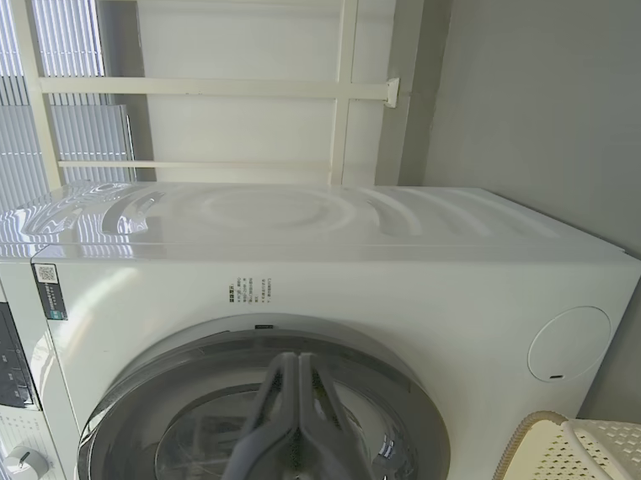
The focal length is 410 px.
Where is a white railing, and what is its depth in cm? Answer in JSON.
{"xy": [343, 89], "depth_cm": 104.6}
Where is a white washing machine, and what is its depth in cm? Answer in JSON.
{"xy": [130, 293], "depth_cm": 41.8}
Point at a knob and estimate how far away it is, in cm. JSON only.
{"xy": [25, 464], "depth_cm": 47.7}
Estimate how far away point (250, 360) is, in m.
0.397
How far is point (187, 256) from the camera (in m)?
0.410
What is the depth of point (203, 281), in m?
0.416
